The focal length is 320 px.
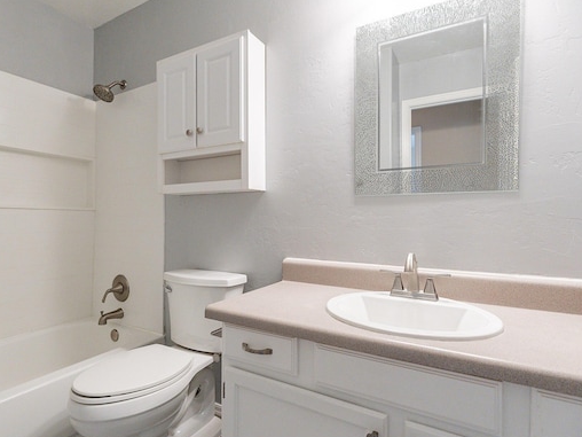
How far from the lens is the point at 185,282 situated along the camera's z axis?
152cm

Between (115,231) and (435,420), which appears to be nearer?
(435,420)

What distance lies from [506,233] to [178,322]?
1465 millimetres

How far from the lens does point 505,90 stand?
3.75 ft

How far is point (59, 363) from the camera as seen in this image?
1912mm

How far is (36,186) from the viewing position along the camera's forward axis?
193cm

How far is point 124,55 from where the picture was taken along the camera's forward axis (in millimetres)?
2105

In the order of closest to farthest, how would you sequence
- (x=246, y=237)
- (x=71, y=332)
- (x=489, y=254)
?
(x=489, y=254), (x=246, y=237), (x=71, y=332)

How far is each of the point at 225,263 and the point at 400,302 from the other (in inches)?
36.3

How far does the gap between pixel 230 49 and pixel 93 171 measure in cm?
146

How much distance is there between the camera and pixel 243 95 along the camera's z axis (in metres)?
1.45

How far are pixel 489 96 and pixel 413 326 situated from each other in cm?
83

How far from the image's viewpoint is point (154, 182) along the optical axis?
1.95 metres

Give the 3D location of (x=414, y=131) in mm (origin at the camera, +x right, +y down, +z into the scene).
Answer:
(468, -335, 1275)

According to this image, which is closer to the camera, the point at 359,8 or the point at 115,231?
the point at 359,8

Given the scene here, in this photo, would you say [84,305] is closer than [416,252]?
No

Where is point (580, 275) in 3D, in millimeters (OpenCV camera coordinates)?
(889, 179, 1065)

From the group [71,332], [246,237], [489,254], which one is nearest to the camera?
[489,254]

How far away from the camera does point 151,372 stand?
3.94 ft

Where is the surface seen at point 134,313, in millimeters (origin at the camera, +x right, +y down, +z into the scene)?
(-1037, 628, 1990)

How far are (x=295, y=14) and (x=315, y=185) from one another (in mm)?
819

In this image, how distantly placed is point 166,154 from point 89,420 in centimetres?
121

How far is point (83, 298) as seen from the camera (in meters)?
2.14
